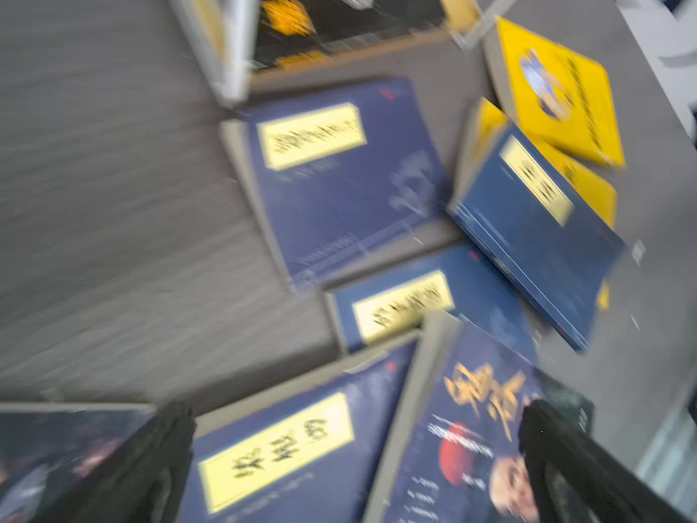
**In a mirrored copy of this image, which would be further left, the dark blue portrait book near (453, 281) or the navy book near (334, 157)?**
the dark blue portrait book

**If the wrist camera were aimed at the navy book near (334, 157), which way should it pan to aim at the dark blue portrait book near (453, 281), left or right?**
right

